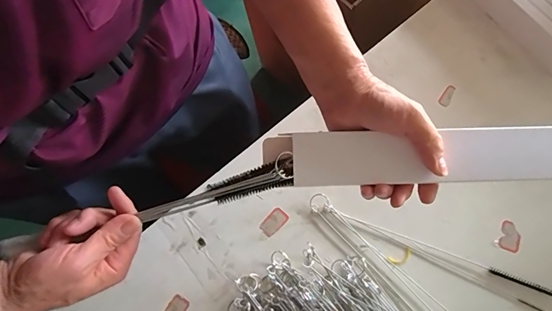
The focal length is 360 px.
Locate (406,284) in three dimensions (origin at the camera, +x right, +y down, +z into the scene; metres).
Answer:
(0.158, 0.155, 0.427)

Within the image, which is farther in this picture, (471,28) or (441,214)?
(471,28)

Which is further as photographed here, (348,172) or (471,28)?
(471,28)

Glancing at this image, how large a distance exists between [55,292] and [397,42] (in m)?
0.526

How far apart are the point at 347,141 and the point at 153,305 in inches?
12.37

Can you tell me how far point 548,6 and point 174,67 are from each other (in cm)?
51.2

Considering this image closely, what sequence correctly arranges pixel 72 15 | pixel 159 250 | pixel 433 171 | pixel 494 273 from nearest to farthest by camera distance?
pixel 72 15
pixel 433 171
pixel 494 273
pixel 159 250

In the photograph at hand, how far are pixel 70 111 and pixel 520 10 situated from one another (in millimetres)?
571

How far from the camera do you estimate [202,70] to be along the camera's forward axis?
19.81 inches

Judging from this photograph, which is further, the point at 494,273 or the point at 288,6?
the point at 494,273

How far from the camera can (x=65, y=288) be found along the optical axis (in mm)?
331

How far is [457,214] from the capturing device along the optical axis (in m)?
0.451

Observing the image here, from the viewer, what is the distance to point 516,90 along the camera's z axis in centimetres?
49.6

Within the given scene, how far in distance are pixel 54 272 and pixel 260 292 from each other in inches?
8.30

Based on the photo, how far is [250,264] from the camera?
1.515 feet

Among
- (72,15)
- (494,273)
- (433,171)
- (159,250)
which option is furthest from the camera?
(159,250)

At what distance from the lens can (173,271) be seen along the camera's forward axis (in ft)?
1.555

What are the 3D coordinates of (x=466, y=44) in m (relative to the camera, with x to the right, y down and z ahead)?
(0.289, -0.168, 0.524)

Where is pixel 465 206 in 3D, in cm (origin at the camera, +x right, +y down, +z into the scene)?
(24.7, 6.6, 45.3)

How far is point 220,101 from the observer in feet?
1.846

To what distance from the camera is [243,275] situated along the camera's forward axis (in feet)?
1.504

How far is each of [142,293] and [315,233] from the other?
226mm

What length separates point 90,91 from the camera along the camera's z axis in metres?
0.327
